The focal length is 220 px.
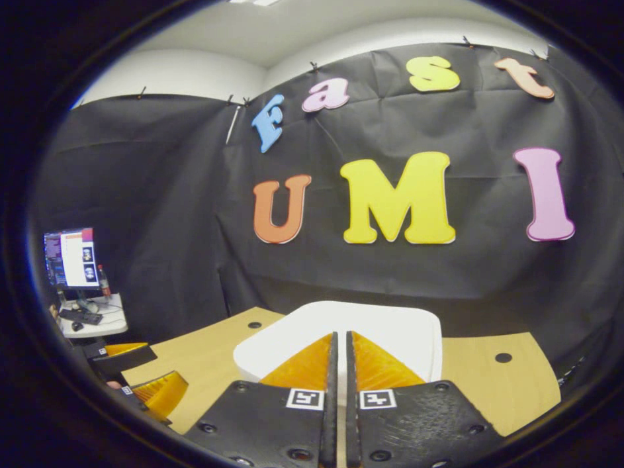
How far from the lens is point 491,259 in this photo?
405 millimetres

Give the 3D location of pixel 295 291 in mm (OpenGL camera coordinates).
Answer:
(-72, -261, -822)

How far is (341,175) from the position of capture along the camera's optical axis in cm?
70.1

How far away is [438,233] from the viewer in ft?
1.666

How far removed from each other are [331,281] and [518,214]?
2.134ft

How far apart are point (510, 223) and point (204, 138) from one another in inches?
60.83

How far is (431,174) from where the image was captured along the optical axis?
0.513 meters

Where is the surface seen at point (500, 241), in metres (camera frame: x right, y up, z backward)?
(0.486, -0.016, -0.386)

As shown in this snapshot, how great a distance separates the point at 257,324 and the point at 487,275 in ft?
2.712

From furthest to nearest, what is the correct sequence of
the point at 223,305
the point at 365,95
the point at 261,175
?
the point at 223,305, the point at 261,175, the point at 365,95

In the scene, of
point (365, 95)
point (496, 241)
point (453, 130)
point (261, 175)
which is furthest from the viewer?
point (261, 175)

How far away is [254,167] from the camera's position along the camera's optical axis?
995 millimetres

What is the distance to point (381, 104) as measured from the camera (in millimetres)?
605

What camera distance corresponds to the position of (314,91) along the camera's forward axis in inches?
30.95

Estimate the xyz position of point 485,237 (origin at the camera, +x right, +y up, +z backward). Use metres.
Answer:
(0.452, -0.007, -0.417)

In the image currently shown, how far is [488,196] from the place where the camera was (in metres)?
0.408

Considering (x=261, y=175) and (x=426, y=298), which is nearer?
(x=426, y=298)

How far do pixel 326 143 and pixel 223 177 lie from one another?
680mm

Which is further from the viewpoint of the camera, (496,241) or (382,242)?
(382,242)

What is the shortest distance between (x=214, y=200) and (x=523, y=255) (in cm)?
139.5

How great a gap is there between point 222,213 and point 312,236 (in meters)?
0.605

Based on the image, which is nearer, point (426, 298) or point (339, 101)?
point (426, 298)

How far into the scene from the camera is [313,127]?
0.791 m
